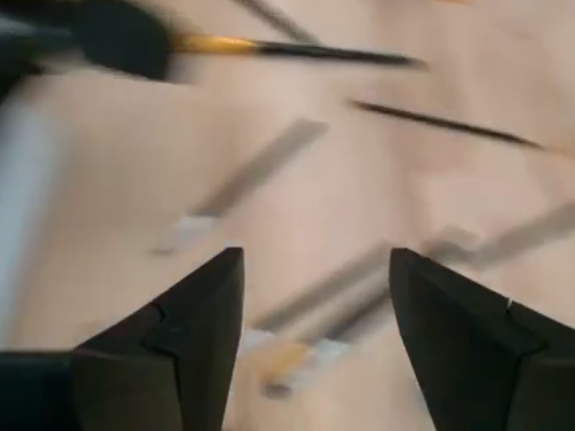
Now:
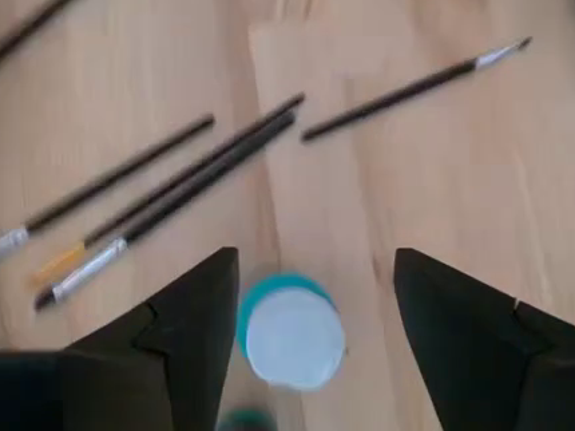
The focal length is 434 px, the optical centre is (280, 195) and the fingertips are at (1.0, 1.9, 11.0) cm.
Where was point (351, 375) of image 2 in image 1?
out of view
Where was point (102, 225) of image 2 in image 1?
[315, 330]
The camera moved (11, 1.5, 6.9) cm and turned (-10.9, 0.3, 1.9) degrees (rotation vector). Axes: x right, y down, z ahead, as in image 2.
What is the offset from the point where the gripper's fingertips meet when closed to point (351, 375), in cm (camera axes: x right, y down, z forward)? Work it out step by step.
Same point in image 1: out of view, so can't triangulate
Estimated depth ≈ 21.3 cm
Right of the camera = (x − centre x) × depth ÷ focal length = (351 − 280) × 21.3 ÷ 434 = 3.5 cm
Down from the camera = (y − centre y) × depth ÷ focal length = (375 − 195) × 21.3 ÷ 434 = 8.8 cm
From the fingertips = (right, down, depth) − fingertips = (3.5, 8.8, 21.3) − (1.0, 1.9, 11.0) = (2.5, 6.9, 10.3) cm
Between the fingers? no
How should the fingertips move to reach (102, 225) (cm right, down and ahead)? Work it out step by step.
Same point in image 1: (315, 330)
Lens distortion: small
Corrected for the turn = (315, 330) rotated by (10.9, -0.3, -1.9) degrees = (314, 242)
Parallax in x = 314 − 102 = 212 px
Pixels from centre = 314 − 280 = 34 px
Depth = (focal length × move right − pixels from centre × move ahead) ÷ parallax = (434 × 11 − 34 × 6.9) ÷ 212 = (4774 − 234.6) ÷ 212 = 4539.4 ÷ 212 = 21.4 cm
Right of the camera = (x − centre x) × depth ÷ focal length = (102 − 280) × 21.4 ÷ 434 = -8.8 cm
Down from the camera = (y − centre y) × depth ÷ focal length = (225 − 195) × 21.4 ÷ 434 = 1.5 cm
From the fingertips = (right, down, depth) − fingertips = (-8.8, 1.5, 21.4) − (1.0, 1.9, 11.0) = (-9.8, -0.4, 10.4) cm
Between the fingers? no
